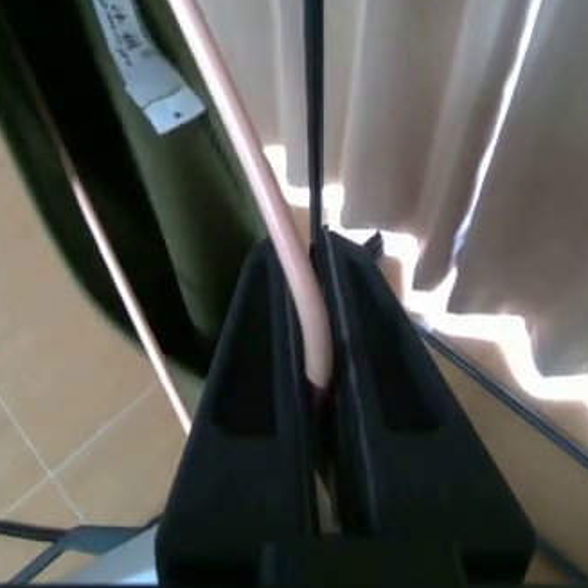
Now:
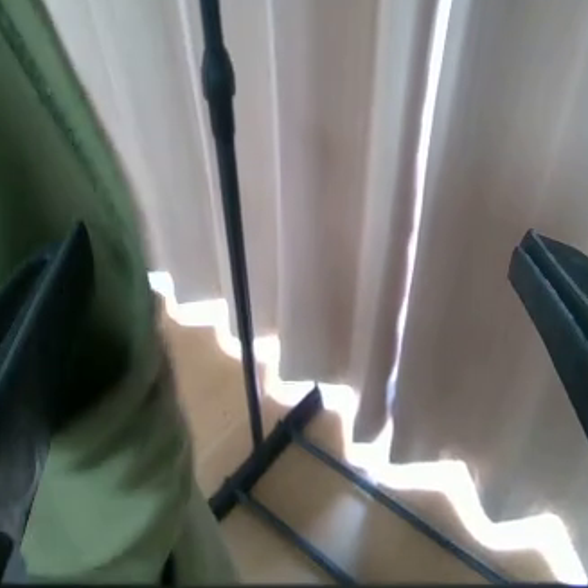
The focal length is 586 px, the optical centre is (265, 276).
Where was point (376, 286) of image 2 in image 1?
[459, 131]
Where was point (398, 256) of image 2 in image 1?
[491, 97]
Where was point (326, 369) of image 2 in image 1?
[391, 216]
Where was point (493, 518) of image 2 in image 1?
[544, 372]
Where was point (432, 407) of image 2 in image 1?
[500, 261]
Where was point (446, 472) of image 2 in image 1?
[504, 324]
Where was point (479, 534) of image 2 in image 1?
[527, 385]
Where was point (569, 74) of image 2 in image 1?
out of view
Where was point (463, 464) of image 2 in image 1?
[521, 319]
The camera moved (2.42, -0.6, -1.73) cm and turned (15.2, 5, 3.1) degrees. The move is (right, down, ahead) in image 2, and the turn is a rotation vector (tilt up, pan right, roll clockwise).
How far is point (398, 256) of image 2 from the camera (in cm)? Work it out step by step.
Same point in image 1: (491, 97)
Lens distortion: small
With the camera's turn undone = (491, 97) rotated by (-15.2, -5, -3.1) degrees = (420, 251)
Parallax in x = 420 - 398 = 22 px
Pixels from centre = 420 - 265 = 155 px
Depth = (focal length * move right - pixels from centre * move ahead) / parallax = (586 * 2.42 - 155 * (-1.73)) / 22 = (1418.12 - (-268.15)) / 22 = 1686.27 / 22 = 76.6 cm
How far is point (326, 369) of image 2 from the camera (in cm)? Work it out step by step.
Same point in image 1: (391, 216)
Lens distortion: small
With the camera's turn undone = (391, 216) rotated by (-15.2, -5, -3.1) degrees = (340, 367)
Parallax in x = 340 - 326 = 14 px
Pixels from centre = 340 - 265 = 75 px
Depth = (focal length * move right - pixels from centre * move ahead) / parallax = (586 * 2.42 - 75 * (-1.73)) / 14 = (1418.12 - (-129.75)) / 14 = 1547.87 / 14 = 110.6 cm
